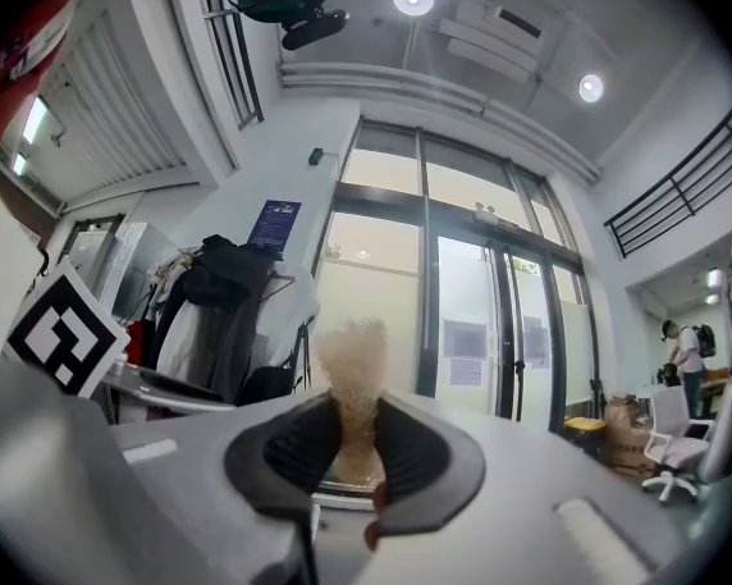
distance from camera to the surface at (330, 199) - 169.8 centimeters.
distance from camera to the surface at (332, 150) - 164.8 centimeters.
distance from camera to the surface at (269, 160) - 154.1 centimeters.
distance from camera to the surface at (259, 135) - 170.5 centimeters.
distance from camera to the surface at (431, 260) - 167.1 centimeters.
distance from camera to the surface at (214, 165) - 124.7 centimeters.
